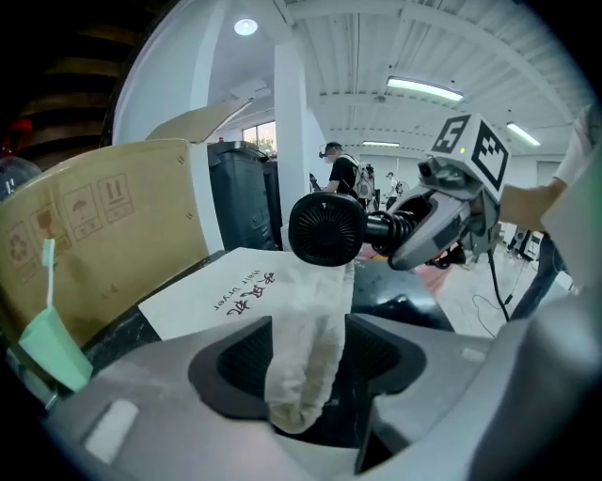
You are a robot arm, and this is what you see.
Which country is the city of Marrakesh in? Morocco
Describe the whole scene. A gripper in the foreground holds a pale strip of cloth above a dark surface, while another gripper nearby holds a round black device. A cardboard box and a green cup are on the left, and a sheet of paper with handwriting lies in the middle. Behind them is a bright white room with ceiling lights, dark bins and a few people.
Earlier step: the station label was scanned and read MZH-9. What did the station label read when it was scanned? The station label read MZH-9.
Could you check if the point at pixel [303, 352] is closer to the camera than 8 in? yes
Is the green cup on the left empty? No, a toothbrush is standing in it.
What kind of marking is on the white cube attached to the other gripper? Black-and-white square tag patterns
